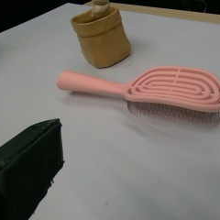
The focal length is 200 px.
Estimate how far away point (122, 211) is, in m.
0.170
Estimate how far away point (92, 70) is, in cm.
33.7
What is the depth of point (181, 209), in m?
0.162
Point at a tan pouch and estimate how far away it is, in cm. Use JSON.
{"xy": [101, 38], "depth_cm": 30.3}
